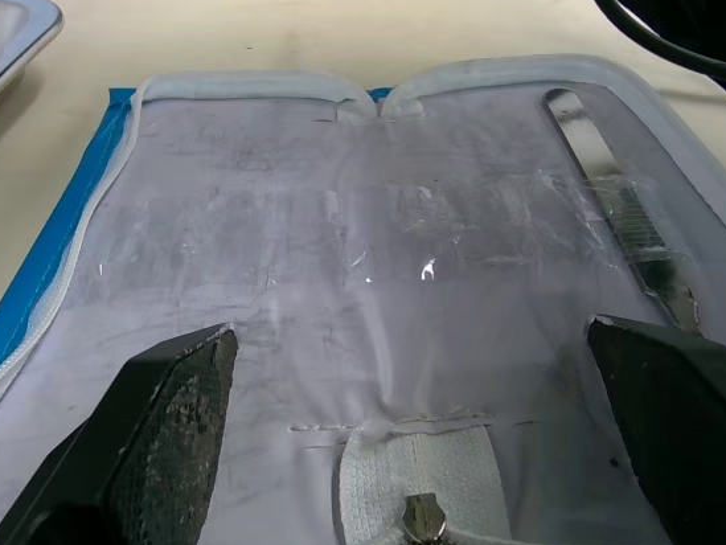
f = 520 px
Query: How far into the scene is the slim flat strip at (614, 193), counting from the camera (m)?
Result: Approx. 0.138 m.
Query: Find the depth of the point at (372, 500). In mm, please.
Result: Approx. 86 mm.
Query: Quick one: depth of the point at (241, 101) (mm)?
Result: Approx. 180 mm.
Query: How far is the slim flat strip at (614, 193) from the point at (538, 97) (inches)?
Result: Approx. 2.1 in.
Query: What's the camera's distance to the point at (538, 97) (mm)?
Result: Approx. 176 mm.
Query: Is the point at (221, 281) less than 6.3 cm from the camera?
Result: No.
